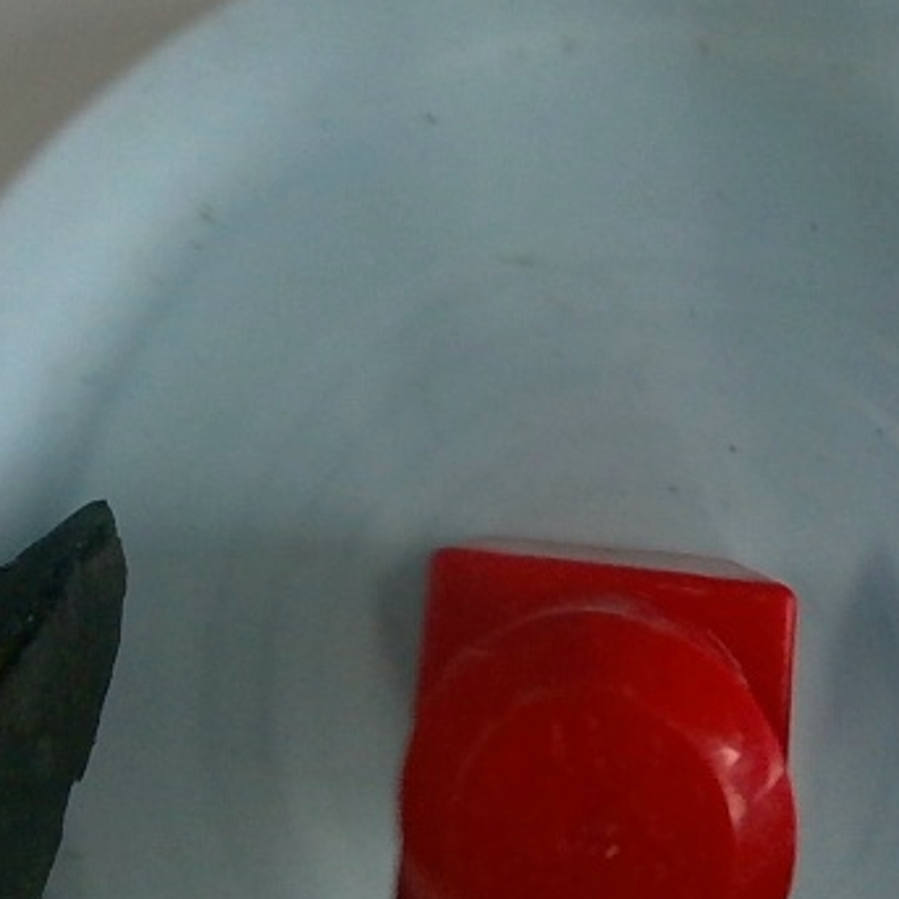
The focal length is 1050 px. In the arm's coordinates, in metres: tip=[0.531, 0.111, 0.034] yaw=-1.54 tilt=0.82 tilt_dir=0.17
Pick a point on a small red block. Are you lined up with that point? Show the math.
Small red block: at (598, 732)
Spot straight below the gripper: (567, 557)
Gap right in the picture ≈ 0.005 m
Gap up in the picture ≈ -0.014 m
Picture right, in the arm's axes = (cos(yaw), sin(yaw)) = (cos(-1.54), sin(-1.54)) = (0.031, -1.000)
Picture up, in the arm's axes = (-sin(yaw), cos(yaw)) = (1.000, 0.031)
Move = gap right * picture right + gap up * picture up = 0.005 * (0.031, -1.000) + (-0.014) * (1.000, 0.031) = (-0.014, -0.005) m
Goal = tip + move = (0.531, 0.111) + (-0.014, -0.005) = (0.517, 0.106) m
Length of the move = sqrt((-0.014)^2 + (-0.005)^2) = 0.015 m
Lined up (within 0.02 m)? 0.015 < 0.02, so yes
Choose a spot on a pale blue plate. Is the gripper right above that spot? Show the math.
Pale blue plate: at (525, 179)
Spot straight below the gripper: (567, 557)
Gap right in the picture ≈ -0.005 m
Gap up in the picture ≈ 0.047 m
Picture right, in the arm's axes = (cos(yaw), sin(yaw)) = (cos(-1.54), sin(-1.54)) = (0.031, -1.000)
Picture up, in the arm's axes = (-sin(yaw), cos(yaw)) = (1.000, 0.031)
Move = gap right * picture right + gap up * picture up = -0.005 * (0.031, -1.000) + 0.047 * (1.000, 0.031) = (0.047, 0.006) m
Goal = tip + move = (0.531, 0.111) + (0.047, 0.006) = (0.578, 0.117) m
Length of the move = sqrt(0.047^2 + 0.006^2) = 0.047 m
Lined up (within 0.02 m)? 0.047 >= 0.02, so no
